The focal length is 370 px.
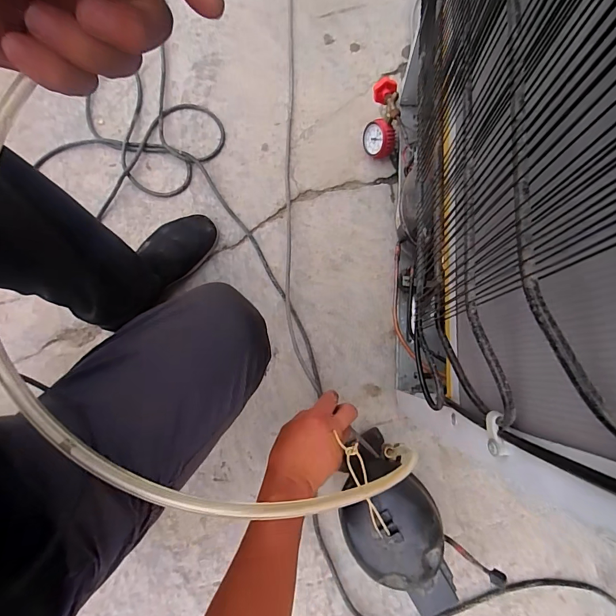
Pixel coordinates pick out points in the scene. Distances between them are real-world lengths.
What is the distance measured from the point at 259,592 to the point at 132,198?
685 millimetres

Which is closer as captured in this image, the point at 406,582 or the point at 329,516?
the point at 406,582

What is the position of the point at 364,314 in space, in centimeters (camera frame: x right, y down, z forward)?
(10.3, 1.1, 66.4)

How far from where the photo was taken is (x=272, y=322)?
67.2 centimetres

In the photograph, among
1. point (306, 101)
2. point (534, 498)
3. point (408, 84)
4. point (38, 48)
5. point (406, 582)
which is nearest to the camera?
point (38, 48)

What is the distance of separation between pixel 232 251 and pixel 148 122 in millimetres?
347

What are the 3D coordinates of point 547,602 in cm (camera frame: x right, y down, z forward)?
(38.2, 46.7, 58.7)

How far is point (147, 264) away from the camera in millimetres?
597

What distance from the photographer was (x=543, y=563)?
592 millimetres

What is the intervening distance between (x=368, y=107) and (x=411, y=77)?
104mm

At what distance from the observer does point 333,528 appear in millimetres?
614

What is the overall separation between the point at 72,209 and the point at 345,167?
47.3 cm

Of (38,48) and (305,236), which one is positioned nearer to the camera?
(38,48)

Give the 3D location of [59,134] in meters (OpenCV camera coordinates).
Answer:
(-0.517, -0.363, 0.774)

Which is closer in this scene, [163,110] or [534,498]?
[534,498]

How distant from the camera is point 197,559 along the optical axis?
624 millimetres

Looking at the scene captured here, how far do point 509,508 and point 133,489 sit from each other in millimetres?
639

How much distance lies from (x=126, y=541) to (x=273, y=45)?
90.3 cm

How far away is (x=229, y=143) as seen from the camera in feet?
2.445

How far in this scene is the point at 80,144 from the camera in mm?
767

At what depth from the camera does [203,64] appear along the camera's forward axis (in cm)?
77.9

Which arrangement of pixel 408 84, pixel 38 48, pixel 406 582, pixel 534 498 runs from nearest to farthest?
1. pixel 38 48
2. pixel 406 582
3. pixel 534 498
4. pixel 408 84

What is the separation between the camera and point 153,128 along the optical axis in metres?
0.765
